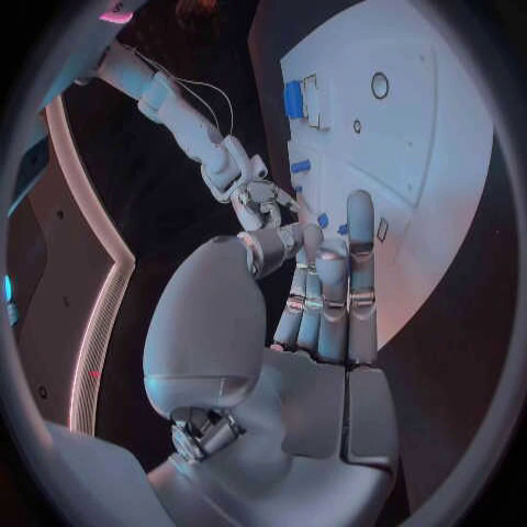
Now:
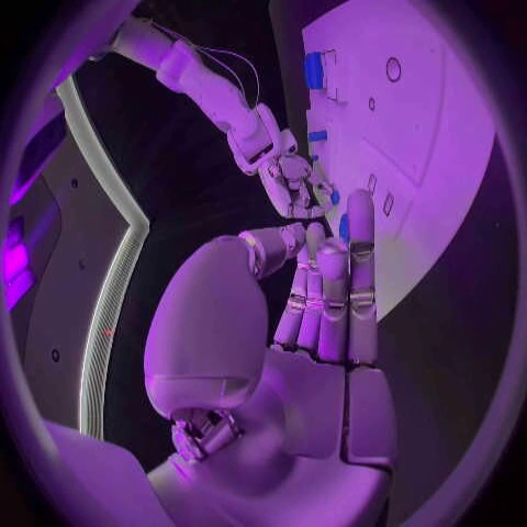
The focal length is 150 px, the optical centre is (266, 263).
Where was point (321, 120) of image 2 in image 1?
[303, 150]
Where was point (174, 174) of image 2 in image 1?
[158, 210]
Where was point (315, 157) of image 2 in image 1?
[298, 188]
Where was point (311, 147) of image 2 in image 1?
[294, 179]
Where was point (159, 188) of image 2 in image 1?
[144, 224]
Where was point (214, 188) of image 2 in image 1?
[199, 225]
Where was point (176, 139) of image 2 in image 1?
[160, 175]
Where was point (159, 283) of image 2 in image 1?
[144, 324]
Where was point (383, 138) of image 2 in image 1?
[372, 161]
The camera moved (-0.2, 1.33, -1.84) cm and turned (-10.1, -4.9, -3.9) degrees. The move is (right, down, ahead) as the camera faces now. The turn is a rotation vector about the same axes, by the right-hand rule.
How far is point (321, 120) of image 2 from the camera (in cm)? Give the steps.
Match in image 1: (303, 150)
Lens distortion: too large to triangulate
Depth by eye: about 25.5 cm
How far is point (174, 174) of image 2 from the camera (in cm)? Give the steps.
Match in image 1: (158, 210)
Lens distortion: too large to triangulate
Depth by eye: about 94.5 cm
